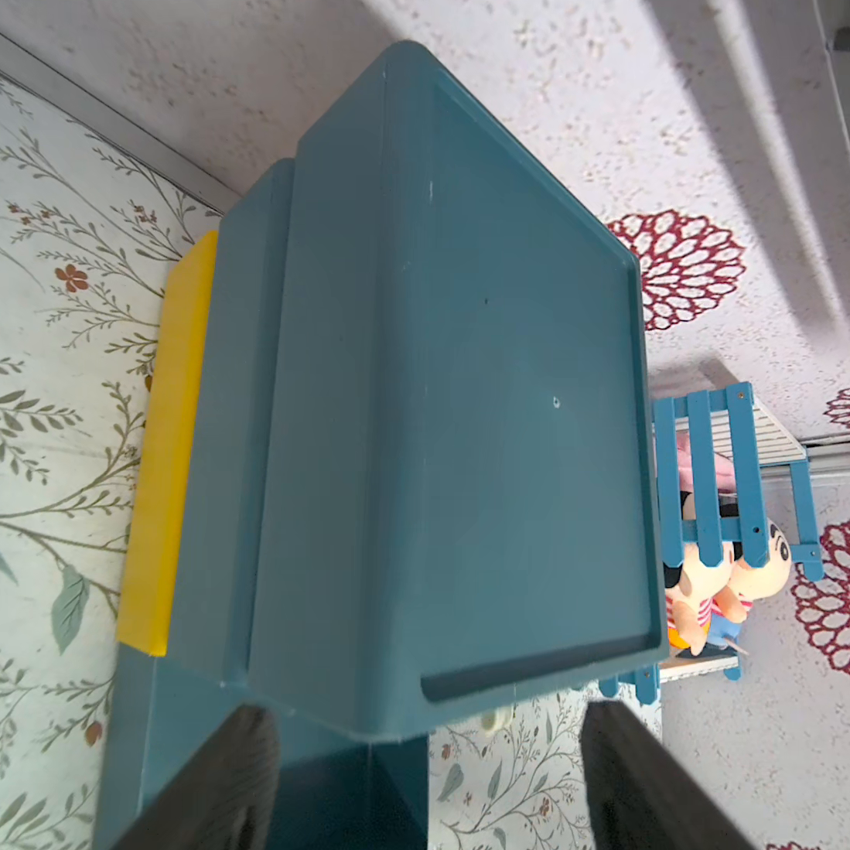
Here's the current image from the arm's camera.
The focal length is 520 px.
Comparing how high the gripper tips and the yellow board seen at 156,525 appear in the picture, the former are lower.
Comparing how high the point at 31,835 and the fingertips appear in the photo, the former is lower.
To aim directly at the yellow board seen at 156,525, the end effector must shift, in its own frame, down.
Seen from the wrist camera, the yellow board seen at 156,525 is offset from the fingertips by 13.7cm to the left.
